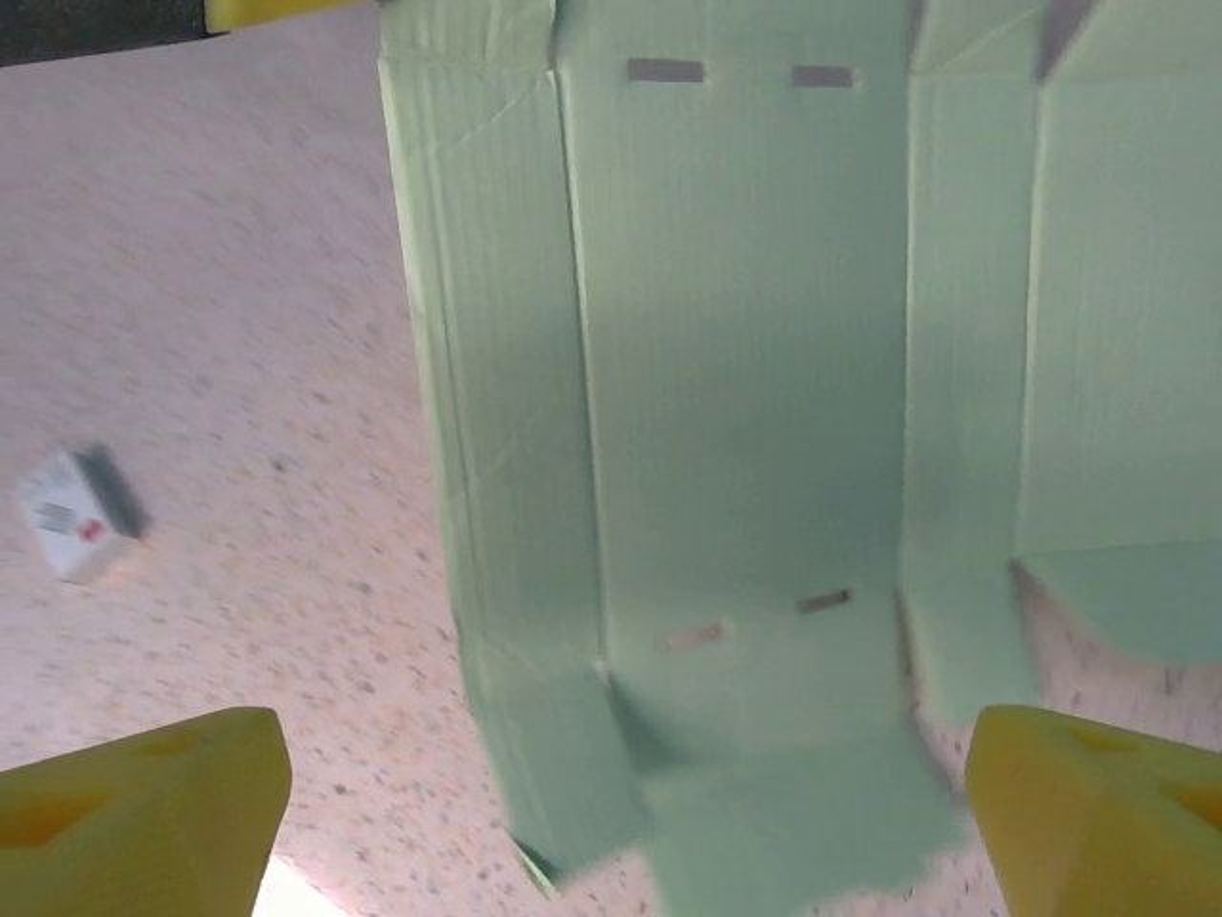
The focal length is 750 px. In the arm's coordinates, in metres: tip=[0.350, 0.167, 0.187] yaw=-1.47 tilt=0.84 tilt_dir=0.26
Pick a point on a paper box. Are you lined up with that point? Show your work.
Paper box: at (736, 383)
Spot straight below the gripper: (712, 749)
Gap right in the image ≈ 0.017 m
Gap up in the image ≈ 0.085 m
Image right, in the arm's axes = (cos(yaw), sin(yaw)) = (cos(-1.47), sin(-1.47)) = (0.101, -0.995)
Image up, in the arm's axes = (-sin(yaw), cos(yaw)) = (0.995, 0.101)
Move = gap right × image right + gap up × image up = 0.017 × (0.101, -0.995) + 0.085 × (0.995, 0.101) = (0.086, -0.008) m
New position = tip + move = (0.350, 0.167) + (0.086, -0.008) = (0.436, 0.159) m
Length of the move = √(0.086² + (-0.008)²) = 0.086 m
Lined up (within 0.02 m)? 0.086 ≥ 0.02, so no
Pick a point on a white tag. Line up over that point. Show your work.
White tag: at (71, 518)
Spot straight below the gripper: (712, 749)
Gap right in the image ≈ -0.269 m
Gap up in the image ≈ 0.094 m
Image right, in the arm's axes = (cos(yaw), sin(yaw)) = (cos(-1.47), sin(-1.47)) = (0.101, -0.995)
Image up, in the arm's axes = (-sin(yaw), cos(yaw)) = (0.995, 0.101)
Move = gap right × image right + gap up × image up = -0.269 × (0.101, -0.995) + 0.094 × (0.995, 0.101) = (0.066, 0.277) m
New position = tip + move = (0.350, 0.167) + (0.066, 0.277) = (0.416, 0.444) m
Length of the move = √(0.066² + 0.277²) = 0.285 m
Lined up already (within 0.02 m)? 0.285 ≥ 0.02, so no
